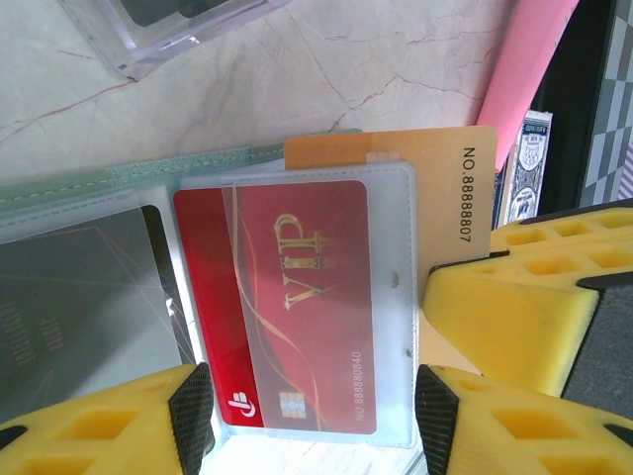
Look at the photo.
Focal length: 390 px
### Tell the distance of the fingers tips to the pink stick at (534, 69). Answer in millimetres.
218 mm in a straight line.

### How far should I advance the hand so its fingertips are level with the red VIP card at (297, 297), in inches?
The red VIP card at (297, 297) is 0.9 in ahead.

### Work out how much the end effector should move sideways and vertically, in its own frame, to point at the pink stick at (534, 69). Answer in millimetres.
Aligning the claw with the pink stick at (534, 69) in the gripper's frame takes 125 mm right and 63 mm up.

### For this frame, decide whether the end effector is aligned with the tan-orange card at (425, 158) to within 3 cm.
No

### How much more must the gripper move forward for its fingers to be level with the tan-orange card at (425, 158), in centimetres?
About 2.8 cm along the axis.

